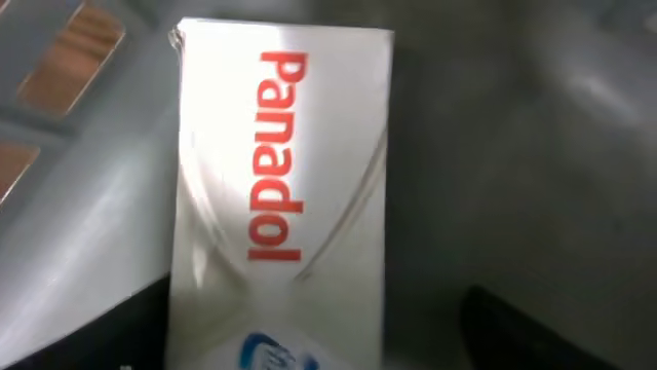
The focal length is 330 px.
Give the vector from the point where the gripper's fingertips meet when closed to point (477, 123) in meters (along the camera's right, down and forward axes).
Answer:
(0.043, -0.051, 0.000)

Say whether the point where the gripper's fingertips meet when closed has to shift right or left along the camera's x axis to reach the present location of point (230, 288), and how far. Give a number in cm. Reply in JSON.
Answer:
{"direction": "left", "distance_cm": 2.1}

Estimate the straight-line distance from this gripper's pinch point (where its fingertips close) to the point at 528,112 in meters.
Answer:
0.080

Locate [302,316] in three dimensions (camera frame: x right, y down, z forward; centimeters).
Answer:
(-0.6, 2.9, 7.4)

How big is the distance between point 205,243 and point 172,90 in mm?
46

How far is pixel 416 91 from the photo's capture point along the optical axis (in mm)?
95

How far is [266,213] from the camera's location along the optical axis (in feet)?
0.244

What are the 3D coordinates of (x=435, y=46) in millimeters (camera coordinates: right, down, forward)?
(30, -40, 96)

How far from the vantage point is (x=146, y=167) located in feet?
0.300

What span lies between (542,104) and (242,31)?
85mm

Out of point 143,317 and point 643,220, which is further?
point 643,220

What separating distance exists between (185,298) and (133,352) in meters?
0.013

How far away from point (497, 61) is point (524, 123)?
0.065 feet

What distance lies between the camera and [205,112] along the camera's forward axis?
0.247 feet

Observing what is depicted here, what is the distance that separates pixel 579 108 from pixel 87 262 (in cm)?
14.6

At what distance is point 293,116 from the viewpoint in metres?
0.075

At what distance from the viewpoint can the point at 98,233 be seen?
0.091m

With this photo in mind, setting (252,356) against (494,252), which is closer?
(252,356)

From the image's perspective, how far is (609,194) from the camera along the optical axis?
0.095 metres

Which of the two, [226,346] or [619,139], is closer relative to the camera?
[226,346]

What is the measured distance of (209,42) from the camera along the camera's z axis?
76 mm

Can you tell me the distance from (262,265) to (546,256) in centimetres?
8.0

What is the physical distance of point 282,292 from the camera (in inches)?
2.91

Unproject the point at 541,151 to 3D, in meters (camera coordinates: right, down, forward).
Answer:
(0.061, -0.010, 0.095)
